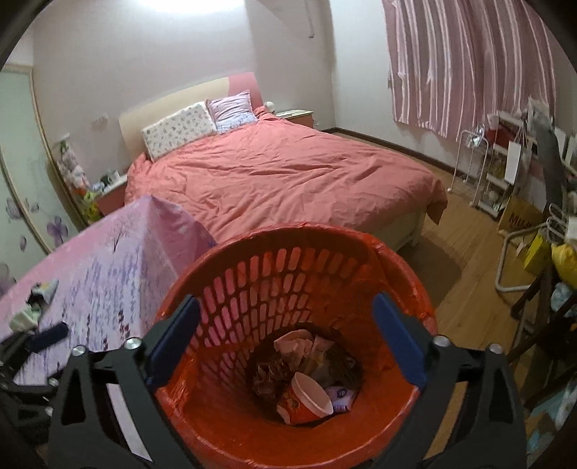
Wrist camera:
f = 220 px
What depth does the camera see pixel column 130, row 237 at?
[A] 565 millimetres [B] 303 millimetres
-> [B]
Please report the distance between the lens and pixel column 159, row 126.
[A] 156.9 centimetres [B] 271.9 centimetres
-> [A]
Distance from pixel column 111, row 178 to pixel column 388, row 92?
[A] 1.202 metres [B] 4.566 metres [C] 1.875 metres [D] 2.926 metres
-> [D]
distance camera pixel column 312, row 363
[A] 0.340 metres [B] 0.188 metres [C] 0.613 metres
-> [A]
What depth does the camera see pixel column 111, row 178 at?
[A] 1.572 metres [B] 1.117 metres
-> [A]
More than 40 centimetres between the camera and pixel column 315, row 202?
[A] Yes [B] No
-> [A]
